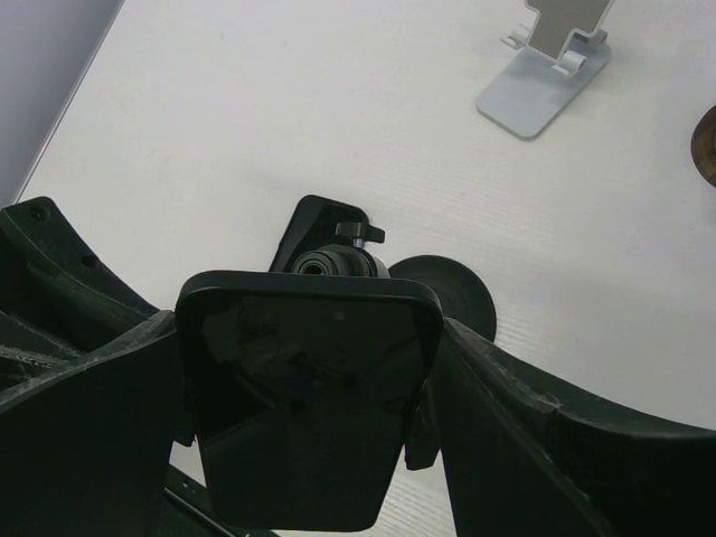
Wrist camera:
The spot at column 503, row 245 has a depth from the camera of 17 inches.
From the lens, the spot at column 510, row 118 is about 18 inches away.
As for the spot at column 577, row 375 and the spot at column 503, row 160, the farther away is the spot at column 503, row 160.
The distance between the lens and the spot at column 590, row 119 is 17 inches.
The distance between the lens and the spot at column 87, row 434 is 3 inches.
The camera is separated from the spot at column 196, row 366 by 5 inches.
